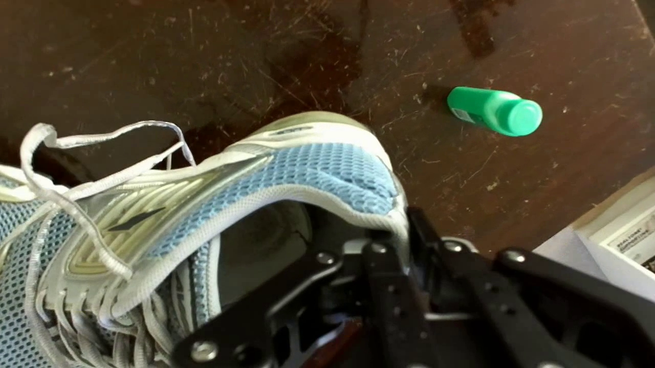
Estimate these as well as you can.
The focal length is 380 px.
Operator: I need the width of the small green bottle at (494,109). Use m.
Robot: 0.028 m
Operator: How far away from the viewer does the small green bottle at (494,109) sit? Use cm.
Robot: 26.2 cm
